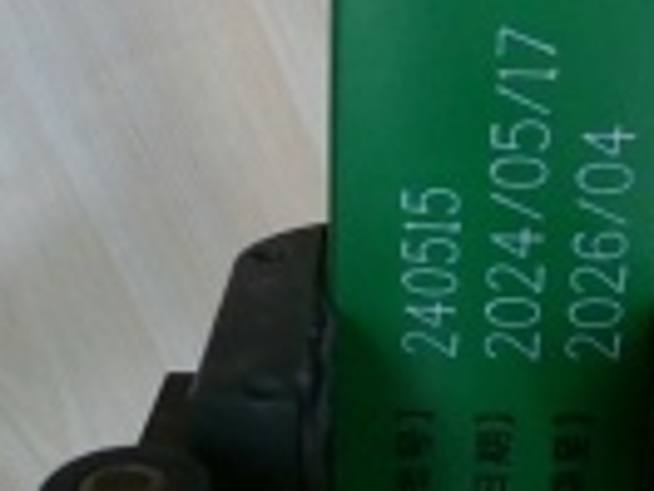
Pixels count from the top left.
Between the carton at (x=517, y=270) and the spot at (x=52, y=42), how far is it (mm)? 301
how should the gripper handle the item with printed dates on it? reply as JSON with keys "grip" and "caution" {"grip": "hold it by the sides with light, even pressure", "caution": "don't squeeze hard or scrape the printed text"}
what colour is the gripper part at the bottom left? It's black.
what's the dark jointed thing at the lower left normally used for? gripping and holding objects
